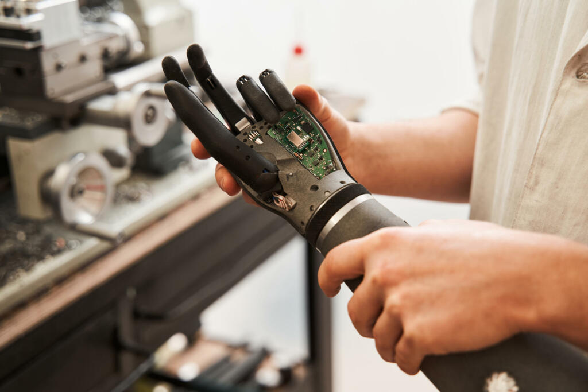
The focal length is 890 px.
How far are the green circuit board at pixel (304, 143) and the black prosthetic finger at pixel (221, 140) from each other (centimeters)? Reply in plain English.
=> The segment joining the green circuit board at pixel (304, 143) and the black prosthetic finger at pixel (221, 140) has a length of 8.2 cm.
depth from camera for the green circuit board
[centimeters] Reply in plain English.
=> Seen from the camera, the green circuit board lies at a depth of 80.1 cm.
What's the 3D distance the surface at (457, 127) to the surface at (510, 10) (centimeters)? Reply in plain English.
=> The surface at (457, 127) and the surface at (510, 10) sit about 14.7 cm from each other.
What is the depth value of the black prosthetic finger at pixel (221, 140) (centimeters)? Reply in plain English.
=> In camera coordinates, the black prosthetic finger at pixel (221, 140) has a depth of 76.0 cm.
